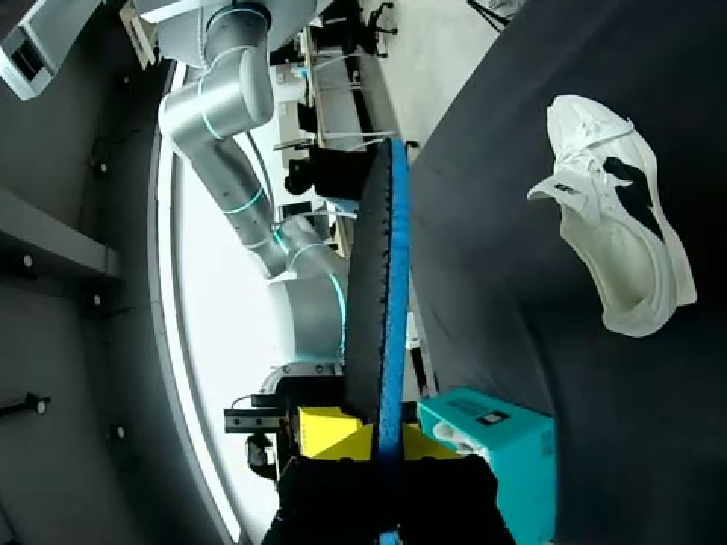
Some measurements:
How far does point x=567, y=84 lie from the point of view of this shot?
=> about 31.2 cm
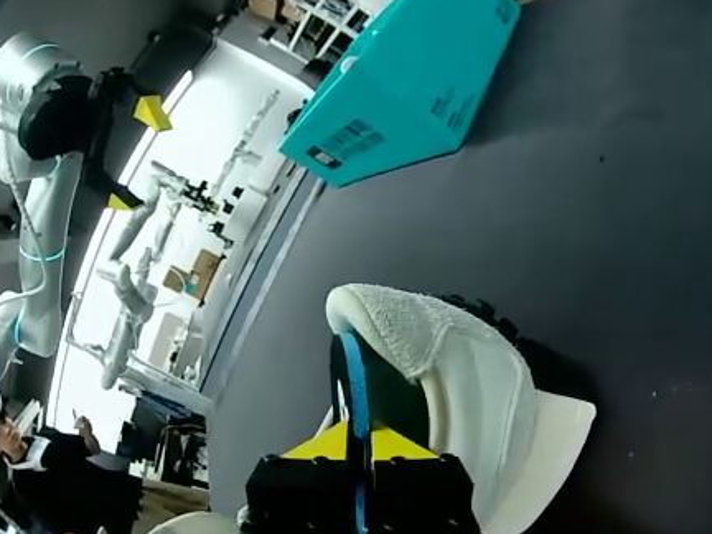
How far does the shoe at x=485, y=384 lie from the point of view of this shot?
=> about 9.9 cm
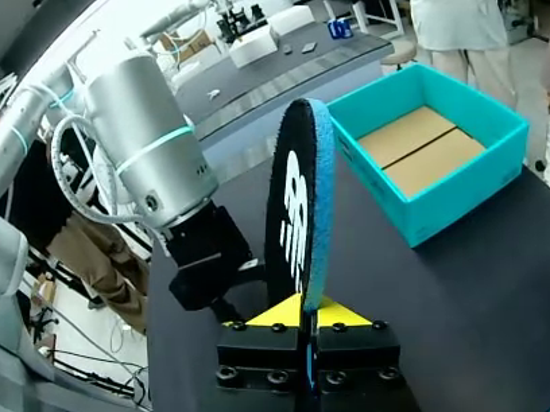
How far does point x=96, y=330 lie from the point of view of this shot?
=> about 196.7 cm
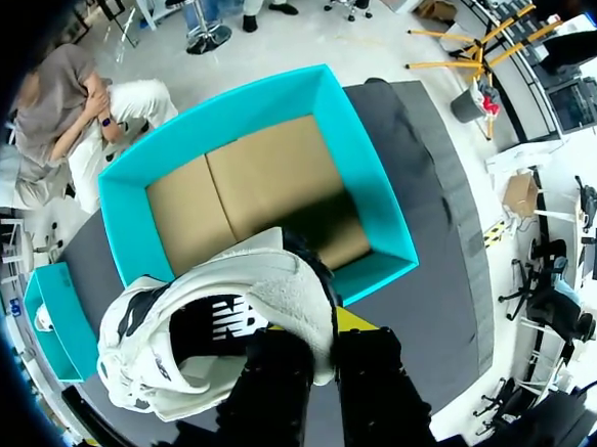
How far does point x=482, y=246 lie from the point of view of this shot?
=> about 40.0 cm
